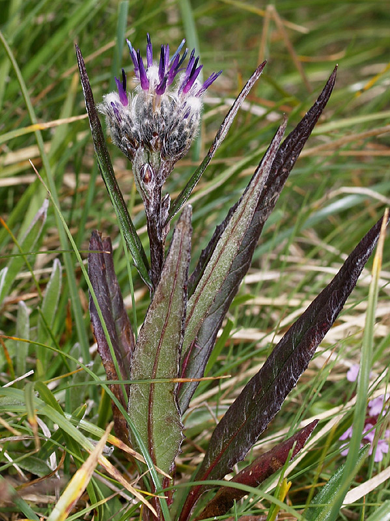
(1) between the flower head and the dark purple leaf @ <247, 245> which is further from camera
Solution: dark purple leaf
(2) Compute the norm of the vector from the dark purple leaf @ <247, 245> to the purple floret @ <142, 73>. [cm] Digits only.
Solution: 4.9
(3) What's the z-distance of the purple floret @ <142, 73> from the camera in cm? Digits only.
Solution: 15.9
